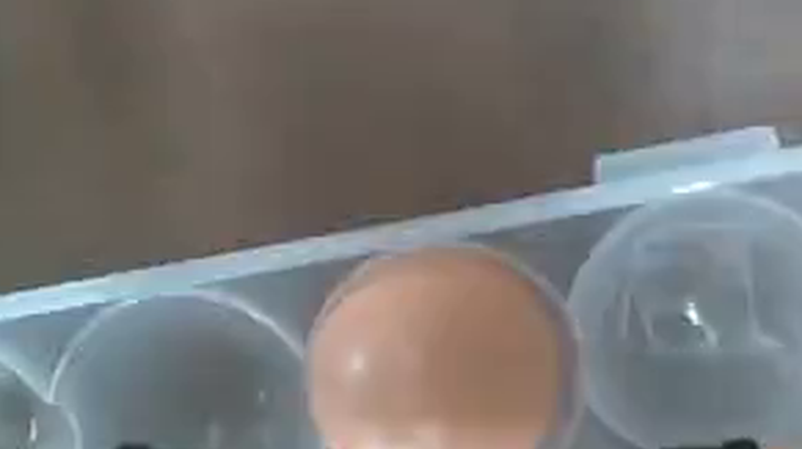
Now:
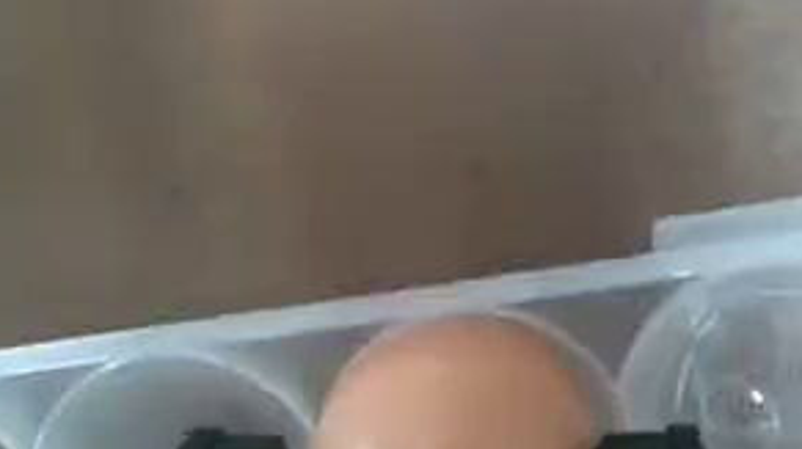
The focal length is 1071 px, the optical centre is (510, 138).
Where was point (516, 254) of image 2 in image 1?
[478, 200]
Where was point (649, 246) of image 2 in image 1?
[591, 180]
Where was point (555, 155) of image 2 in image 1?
[510, 110]
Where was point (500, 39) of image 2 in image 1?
[457, 8]
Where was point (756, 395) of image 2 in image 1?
[693, 314]
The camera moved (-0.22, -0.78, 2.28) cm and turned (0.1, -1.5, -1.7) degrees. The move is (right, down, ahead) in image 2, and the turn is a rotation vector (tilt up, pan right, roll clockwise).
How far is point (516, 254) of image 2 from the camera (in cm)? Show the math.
In image 1: (478, 200)
Lens distortion: small
Corrected for the turn = (478, 200) rotated by (-0.1, 1.5, 1.7) degrees = (504, 201)
Parallax in y = 201 - 254 = -53 px
Pixels from centre = 201 - 138 = 63 px
Depth = (focal length * move down - pixels from centre * move ahead) / parallax = (1071 * (-0.78) - 63 * 2.28) / (-53) = (-835.38 - 143.64) / (-53) = -979.02 / (-53) = 18.5 cm
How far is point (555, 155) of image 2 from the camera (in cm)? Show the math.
In image 1: (510, 110)
Lens distortion: small
Corrected for the turn = (510, 110) rotated by (-0.1, 1.5, 1.7) degrees = (539, 112)
Parallax in y = 112 - 155 = -43 px
Pixels from centre = 112 - 138 = -26 px
Depth = (focal length * move down - pixels from centre * move ahead) / parallax = (1071 * (-0.78) - (-26) * 2.28) / (-43) = (-835.38 - (-59.28)) / (-43) = -776.1 / (-43) = 18.0 cm
